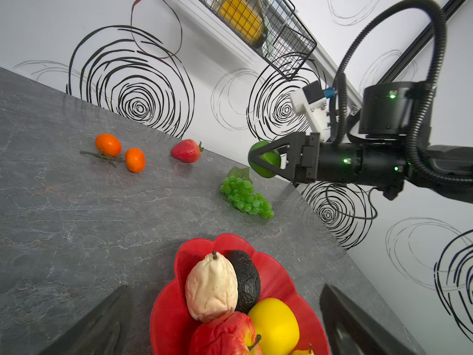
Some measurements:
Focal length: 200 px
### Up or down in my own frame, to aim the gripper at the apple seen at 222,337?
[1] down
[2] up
[1] down

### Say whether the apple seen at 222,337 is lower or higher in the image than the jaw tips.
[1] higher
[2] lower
[2] lower

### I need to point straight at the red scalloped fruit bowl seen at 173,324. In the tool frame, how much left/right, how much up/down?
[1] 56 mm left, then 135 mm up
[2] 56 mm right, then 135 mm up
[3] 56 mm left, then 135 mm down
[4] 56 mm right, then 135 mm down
[3] 56 mm left, then 135 mm down

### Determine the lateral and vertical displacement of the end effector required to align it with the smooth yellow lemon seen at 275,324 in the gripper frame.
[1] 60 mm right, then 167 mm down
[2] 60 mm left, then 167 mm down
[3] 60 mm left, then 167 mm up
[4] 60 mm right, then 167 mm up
[1] 60 mm right, then 167 mm down

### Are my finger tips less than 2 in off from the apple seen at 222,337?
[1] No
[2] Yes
[1] No

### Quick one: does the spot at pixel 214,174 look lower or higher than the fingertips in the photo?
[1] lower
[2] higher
[2] higher

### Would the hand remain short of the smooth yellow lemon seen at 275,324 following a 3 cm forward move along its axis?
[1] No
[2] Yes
[2] Yes

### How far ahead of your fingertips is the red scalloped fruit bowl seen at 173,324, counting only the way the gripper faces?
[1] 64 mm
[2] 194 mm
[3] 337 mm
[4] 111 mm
[1] 64 mm

